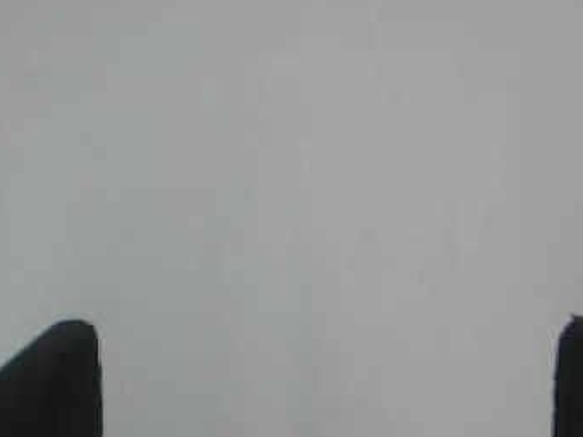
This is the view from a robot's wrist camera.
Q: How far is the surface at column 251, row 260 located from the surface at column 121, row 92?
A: 134 mm
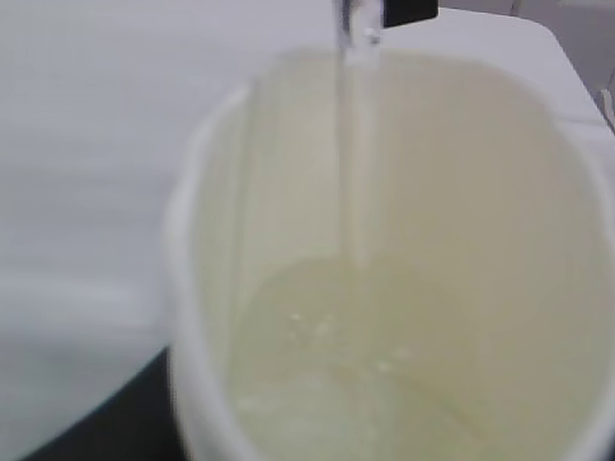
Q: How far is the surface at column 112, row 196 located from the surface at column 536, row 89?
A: 230 mm
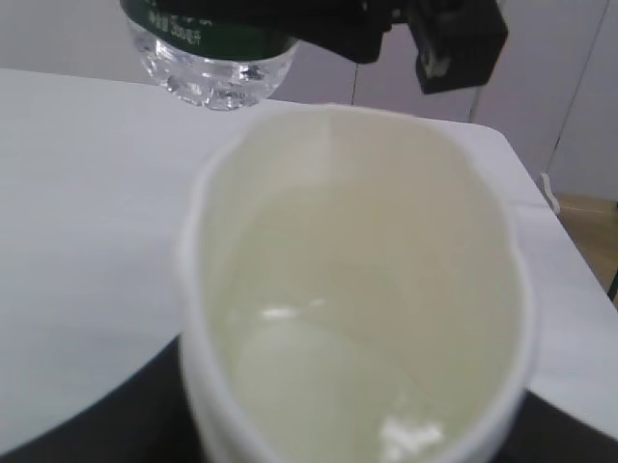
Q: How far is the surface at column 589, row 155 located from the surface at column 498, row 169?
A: 1302 mm
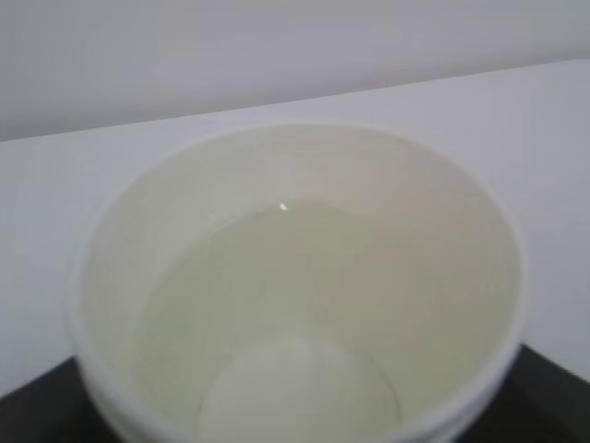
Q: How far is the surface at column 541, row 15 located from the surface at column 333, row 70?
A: 190 mm
